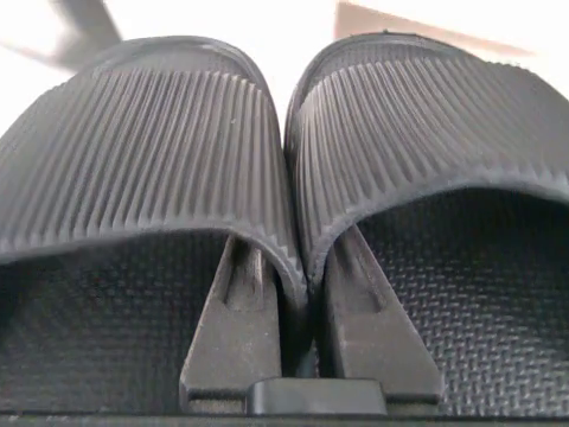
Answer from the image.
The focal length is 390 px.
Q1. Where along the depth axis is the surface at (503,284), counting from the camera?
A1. Somewhere near 4.3in.

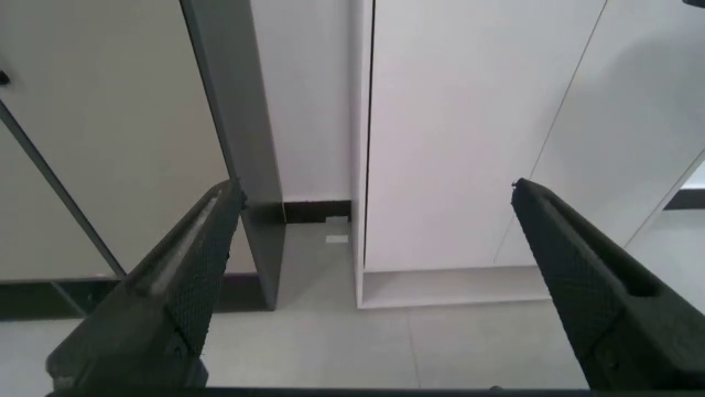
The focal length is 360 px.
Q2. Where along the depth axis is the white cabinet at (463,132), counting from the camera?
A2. Somewhere near 13.9in.

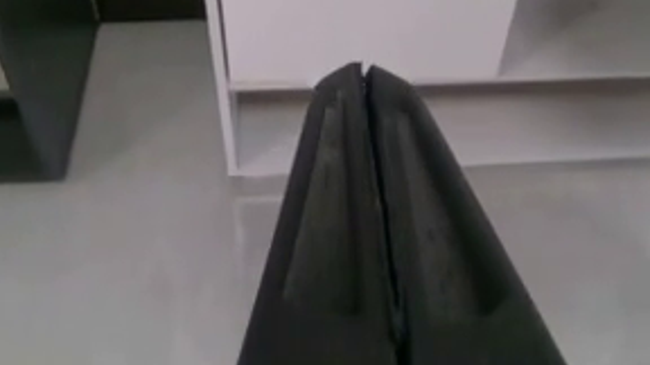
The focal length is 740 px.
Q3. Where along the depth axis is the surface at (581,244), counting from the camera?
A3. Somewhere near 22.0in.

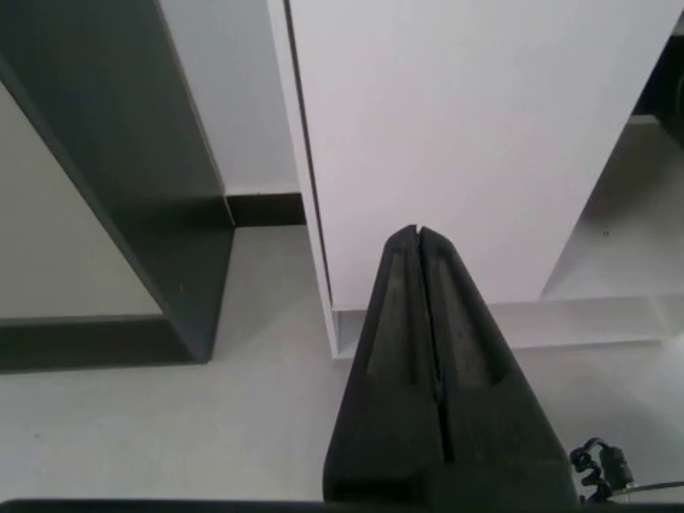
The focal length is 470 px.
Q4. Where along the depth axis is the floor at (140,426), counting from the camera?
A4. Somewhere near 18.6in.

